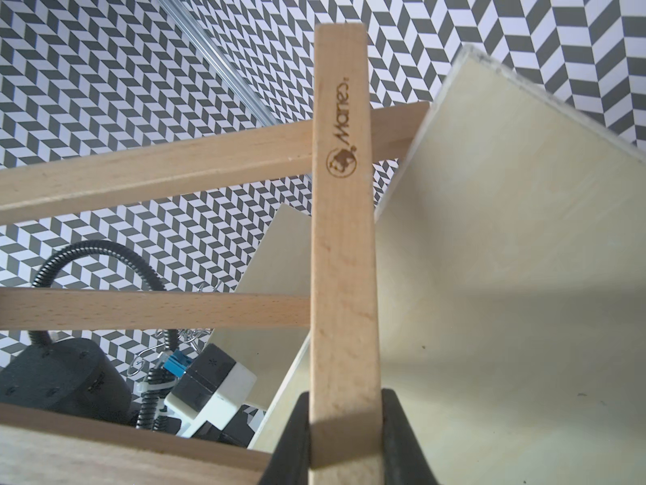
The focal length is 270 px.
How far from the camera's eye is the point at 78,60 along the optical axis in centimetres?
59.4

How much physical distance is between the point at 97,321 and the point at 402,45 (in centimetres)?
48.8

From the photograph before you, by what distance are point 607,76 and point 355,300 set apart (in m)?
0.427

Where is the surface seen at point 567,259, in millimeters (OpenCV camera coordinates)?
(112, 7, 124)

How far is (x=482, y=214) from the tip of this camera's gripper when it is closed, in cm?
9.4

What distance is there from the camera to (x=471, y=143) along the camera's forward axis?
0.346ft

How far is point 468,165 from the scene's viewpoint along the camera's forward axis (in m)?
0.108

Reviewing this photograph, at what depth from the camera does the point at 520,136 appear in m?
0.101

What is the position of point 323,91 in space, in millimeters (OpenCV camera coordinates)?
(0, -51, 100)

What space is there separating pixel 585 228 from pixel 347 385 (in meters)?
0.119

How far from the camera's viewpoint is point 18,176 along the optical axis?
125mm

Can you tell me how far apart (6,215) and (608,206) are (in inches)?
10.03

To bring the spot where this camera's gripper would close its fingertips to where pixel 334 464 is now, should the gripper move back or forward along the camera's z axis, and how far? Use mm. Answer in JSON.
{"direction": "back", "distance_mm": 23}

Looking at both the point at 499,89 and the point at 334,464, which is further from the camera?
the point at 499,89

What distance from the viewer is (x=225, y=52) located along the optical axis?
27.16 inches

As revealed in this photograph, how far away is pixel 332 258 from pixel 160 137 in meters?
0.769

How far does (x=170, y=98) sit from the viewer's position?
693mm

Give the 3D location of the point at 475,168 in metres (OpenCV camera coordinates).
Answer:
(0.060, -0.027, 0.108)

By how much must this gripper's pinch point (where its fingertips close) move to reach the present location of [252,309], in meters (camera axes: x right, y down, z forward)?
(-0.060, -0.004, 0.118)

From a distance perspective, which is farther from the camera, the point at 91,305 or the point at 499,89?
the point at 91,305

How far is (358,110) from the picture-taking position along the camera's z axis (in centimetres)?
9.7

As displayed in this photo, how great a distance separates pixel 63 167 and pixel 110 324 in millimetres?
125

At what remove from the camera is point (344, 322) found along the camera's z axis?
0.081m

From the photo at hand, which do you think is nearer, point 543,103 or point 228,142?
point 543,103

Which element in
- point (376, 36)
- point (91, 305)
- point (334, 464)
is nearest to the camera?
point (334, 464)

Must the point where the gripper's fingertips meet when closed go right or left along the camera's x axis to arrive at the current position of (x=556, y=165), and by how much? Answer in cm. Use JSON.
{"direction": "right", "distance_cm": 8.1}

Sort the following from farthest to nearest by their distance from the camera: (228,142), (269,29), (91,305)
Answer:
(269,29), (91,305), (228,142)
